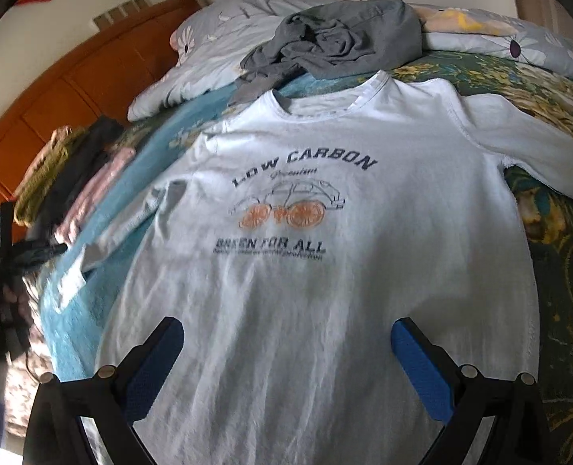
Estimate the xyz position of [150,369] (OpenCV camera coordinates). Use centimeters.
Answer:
(-4.9, 4.8, 6.8)

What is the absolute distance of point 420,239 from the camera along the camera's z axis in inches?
4.82

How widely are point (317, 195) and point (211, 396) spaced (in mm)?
150

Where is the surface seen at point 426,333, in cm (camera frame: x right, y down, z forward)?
(6.6, 4.6, 9.4)

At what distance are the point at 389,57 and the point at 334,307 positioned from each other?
0.377 m

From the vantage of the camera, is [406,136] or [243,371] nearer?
[243,371]

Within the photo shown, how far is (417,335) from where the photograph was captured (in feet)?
0.269

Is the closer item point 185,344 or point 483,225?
point 483,225

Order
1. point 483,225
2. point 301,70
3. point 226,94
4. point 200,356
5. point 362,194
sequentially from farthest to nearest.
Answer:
point 226,94 > point 301,70 > point 362,194 > point 200,356 > point 483,225

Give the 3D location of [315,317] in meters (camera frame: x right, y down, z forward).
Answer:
(0.015, 0.044, 0.121)

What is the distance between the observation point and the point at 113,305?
201 mm

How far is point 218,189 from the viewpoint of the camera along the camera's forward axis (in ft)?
0.779

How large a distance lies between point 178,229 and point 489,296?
250 mm

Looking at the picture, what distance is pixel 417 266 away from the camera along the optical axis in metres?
0.115

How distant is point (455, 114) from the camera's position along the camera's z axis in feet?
0.549

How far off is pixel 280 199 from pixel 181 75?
2.572 feet

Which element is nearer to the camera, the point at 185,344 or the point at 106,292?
the point at 185,344

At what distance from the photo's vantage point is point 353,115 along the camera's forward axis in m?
0.228

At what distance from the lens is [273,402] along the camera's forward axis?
0.101m

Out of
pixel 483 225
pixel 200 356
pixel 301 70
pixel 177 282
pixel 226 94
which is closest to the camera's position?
pixel 483 225

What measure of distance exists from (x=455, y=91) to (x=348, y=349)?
0.261m

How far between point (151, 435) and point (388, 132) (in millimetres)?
306

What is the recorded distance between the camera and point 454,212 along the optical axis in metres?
0.121
